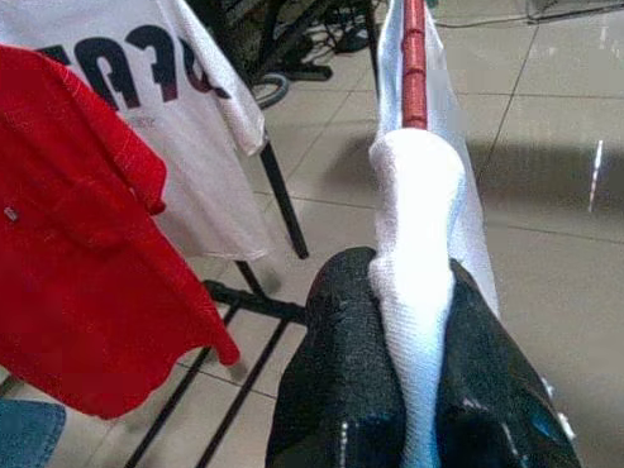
Query: Depth to pixel x=223, y=252, please. Measure in cm. A rough figure will do. Tell me briefly.
Result: The camera sees pixel x=223, y=252 at a depth of 95 cm.
Query: Pixel x=136, y=455 to pixel x=365, y=328, how far? Measure in cm. A rough figure will do. Tell me briefly.
Result: The direct distance between pixel x=136, y=455 and pixel x=365, y=328 works out to 112 cm.
Query: For this photo, is pixel x=200, y=123 or pixel x=252, y=285 closer to the camera? Tell me briefly.
Result: Comparing pixel x=200, y=123 with pixel x=252, y=285, the nearer to the camera is pixel x=200, y=123.
Query: How much distance separates the camera from pixel x=365, y=328? Measure in cm. A rough figure will do. Tell me briefly.
Result: The distance between the lens and pixel x=365, y=328 is 7 cm.
